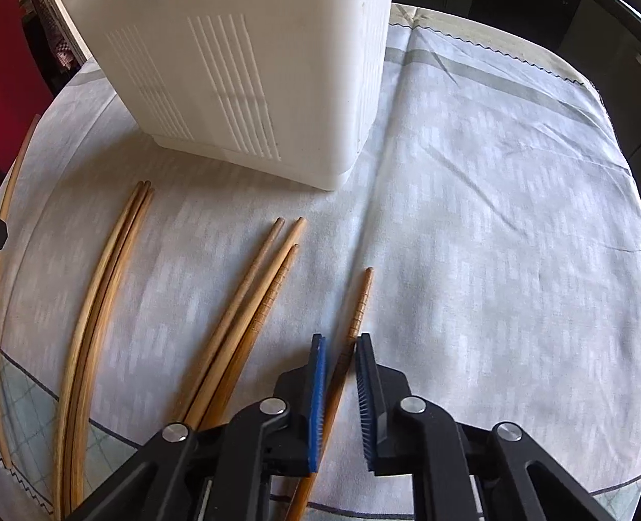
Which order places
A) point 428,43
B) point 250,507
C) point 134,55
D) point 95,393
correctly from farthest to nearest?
point 428,43 → point 95,393 → point 134,55 → point 250,507

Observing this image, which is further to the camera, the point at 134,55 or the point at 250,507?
the point at 134,55

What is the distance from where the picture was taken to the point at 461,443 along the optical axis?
0.060 meters

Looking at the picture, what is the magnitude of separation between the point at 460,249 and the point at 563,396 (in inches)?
3.75

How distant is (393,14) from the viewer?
0.754 ft

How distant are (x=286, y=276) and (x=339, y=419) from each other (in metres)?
0.067

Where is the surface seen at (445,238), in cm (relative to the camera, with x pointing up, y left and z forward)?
(1.1, -6.0, 14.3)

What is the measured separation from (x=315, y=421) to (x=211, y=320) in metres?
0.079

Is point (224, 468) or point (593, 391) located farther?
point (593, 391)

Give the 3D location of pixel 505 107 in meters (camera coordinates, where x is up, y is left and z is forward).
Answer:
(0.112, -0.131, 0.178)

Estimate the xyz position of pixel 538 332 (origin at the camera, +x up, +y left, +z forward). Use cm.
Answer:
(-3.5, -10.6, 12.4)

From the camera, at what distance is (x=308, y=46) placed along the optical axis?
2.96 inches

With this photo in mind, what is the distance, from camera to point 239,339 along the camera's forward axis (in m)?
0.130

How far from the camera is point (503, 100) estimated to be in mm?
180

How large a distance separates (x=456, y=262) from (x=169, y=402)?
0.150 meters

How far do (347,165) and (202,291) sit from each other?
0.292ft

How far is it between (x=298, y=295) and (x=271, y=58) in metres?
0.096

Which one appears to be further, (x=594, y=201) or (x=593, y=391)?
(x=594, y=201)

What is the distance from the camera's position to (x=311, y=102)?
0.322 feet

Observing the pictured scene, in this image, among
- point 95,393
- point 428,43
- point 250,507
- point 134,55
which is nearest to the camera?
point 250,507

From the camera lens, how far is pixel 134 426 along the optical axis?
0.119 meters

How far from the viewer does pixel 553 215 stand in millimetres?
145

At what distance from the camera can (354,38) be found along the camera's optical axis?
0.075 meters
